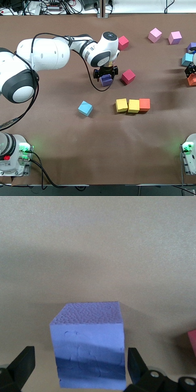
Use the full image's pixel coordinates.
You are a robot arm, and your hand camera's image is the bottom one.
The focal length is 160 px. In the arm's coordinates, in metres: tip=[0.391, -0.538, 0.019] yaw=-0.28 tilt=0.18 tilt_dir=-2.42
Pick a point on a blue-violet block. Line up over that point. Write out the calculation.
Blue-violet block: pixel (90, 345)
Going straight down, the gripper lands at: (81, 355)
Gap right in the picture: about 0.013 m
Gap up in the picture: about 0.031 m
Picture right, in the arm's axes = (cos(yaw), sin(yaw)) = (cos(-0.28), sin(-0.28)) = (0.961, -0.276)
Picture up, in the arm's axes = (-sin(yaw), cos(yaw)) = (0.276, 0.961)
Move = gap right * picture right + gap up * picture up = 0.013 * (0.961, -0.276) + 0.031 * (0.276, 0.961) = (0.021, 0.026) m
New position = tip + move = (0.391, -0.538) + (0.021, 0.026) = (0.412, -0.512) m
Length of the move = sqrt(0.021^2 + 0.026^2) = 0.033 m
Lined up before the move (within 0.02 m)? 0.033 >= 0.02, so no
